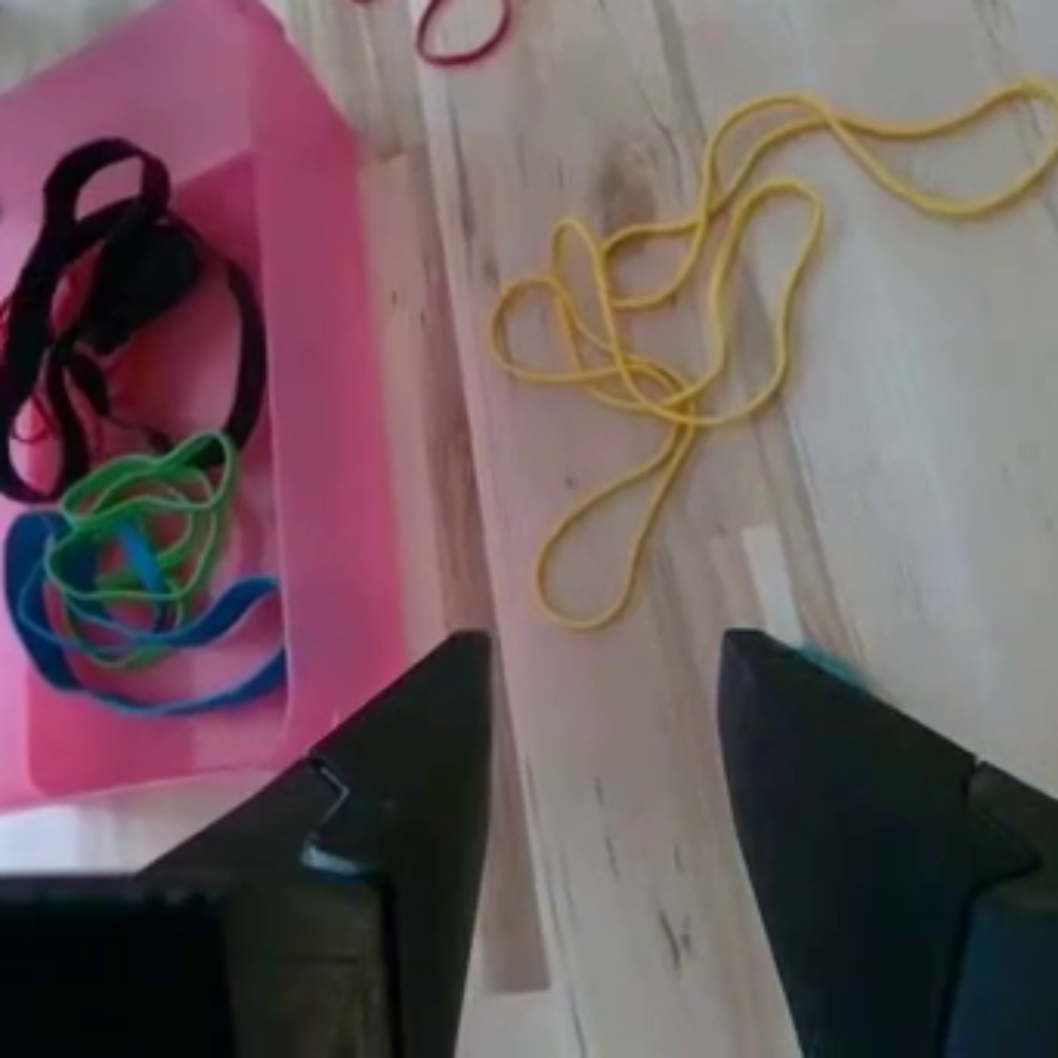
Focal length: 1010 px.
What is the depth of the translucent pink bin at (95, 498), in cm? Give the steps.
True span ≈ 25.8 cm
Opposite edges: (53, 70), (124, 787)
Apparent span = √((124 − 53)² + (787 − 70)²) = 721 px
Depth = focal length × true span ÷ apparent span = 1010 × 25.8 ÷ 721 = 36.1 cm
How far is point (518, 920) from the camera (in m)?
0.285
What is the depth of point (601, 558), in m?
0.298
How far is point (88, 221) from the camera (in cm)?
39.6
